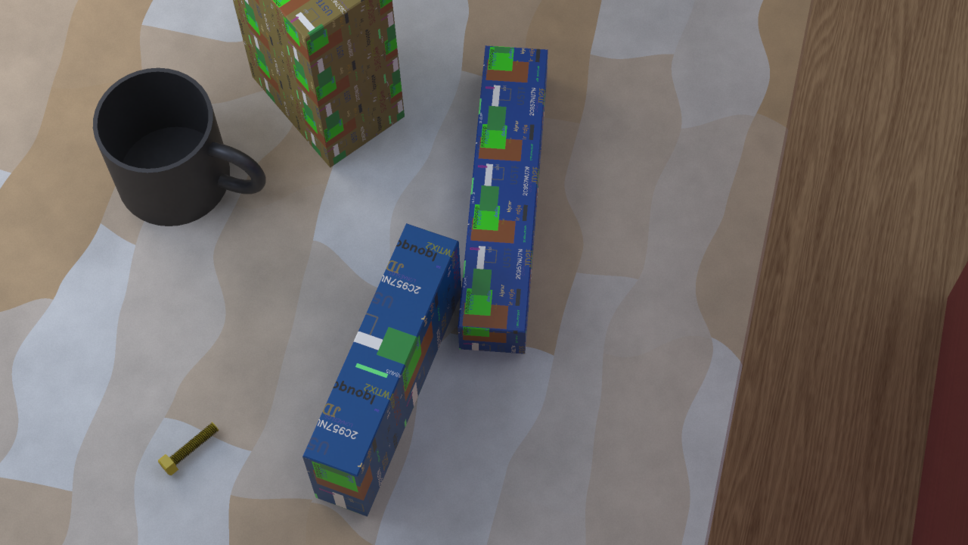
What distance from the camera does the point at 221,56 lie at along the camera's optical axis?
50.96 inches

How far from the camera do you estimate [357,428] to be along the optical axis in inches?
42.64

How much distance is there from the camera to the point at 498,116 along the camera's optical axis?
1.226m

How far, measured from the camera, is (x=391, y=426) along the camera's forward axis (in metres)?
1.123

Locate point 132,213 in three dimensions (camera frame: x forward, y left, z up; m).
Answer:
(1.239, 0.246, 0.042)

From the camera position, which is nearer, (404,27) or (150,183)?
(150,183)

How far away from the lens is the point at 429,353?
1167mm

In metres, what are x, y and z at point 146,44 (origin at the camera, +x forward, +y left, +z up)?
(1.299, 0.248, 0.168)

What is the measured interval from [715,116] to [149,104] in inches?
15.80

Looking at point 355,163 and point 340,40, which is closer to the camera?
point 340,40

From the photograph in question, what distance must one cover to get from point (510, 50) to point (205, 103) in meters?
0.218

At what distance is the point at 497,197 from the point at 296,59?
16.6cm

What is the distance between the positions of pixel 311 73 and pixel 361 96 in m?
0.073

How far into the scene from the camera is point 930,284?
1.881 m

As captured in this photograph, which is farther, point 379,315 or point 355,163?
point 355,163

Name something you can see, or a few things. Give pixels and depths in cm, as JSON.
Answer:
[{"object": "mug", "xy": [163, 135], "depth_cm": 126.2}]

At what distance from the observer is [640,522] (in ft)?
3.748

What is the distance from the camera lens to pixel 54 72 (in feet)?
4.233
